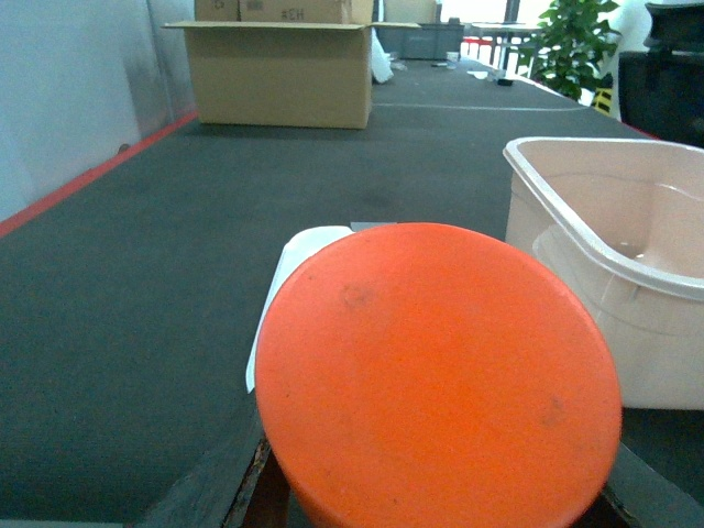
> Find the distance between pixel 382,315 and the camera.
2.5 in.
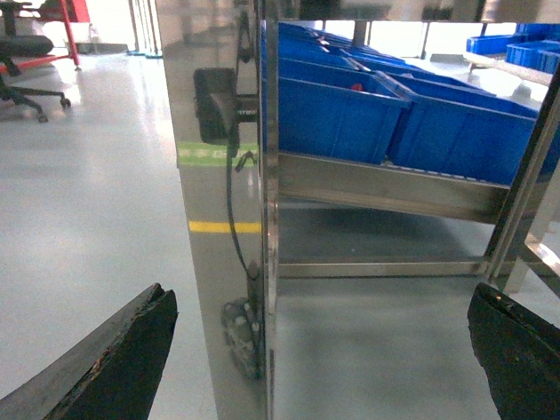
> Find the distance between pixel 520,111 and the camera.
42.5 in.
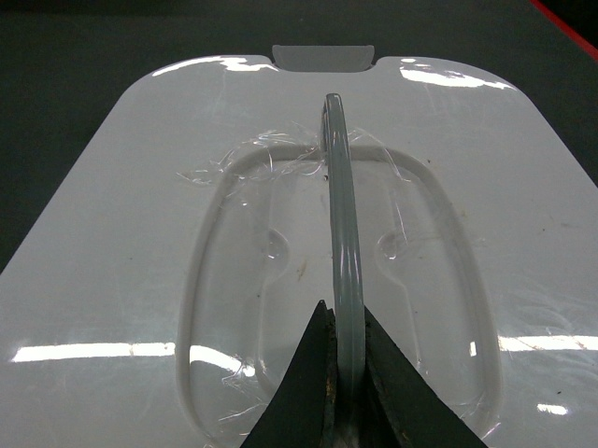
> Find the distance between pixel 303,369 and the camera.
2.8 in.
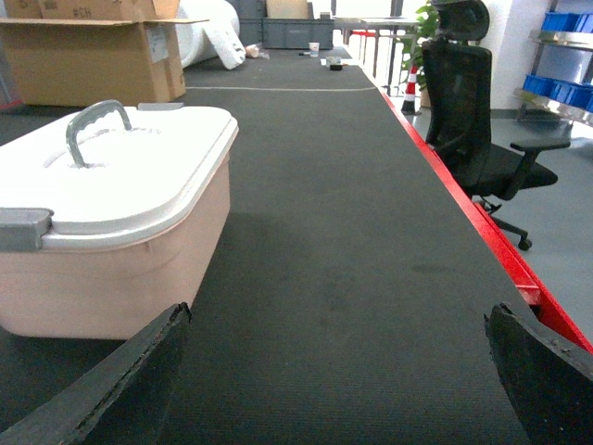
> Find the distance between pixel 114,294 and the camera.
12.2 in.
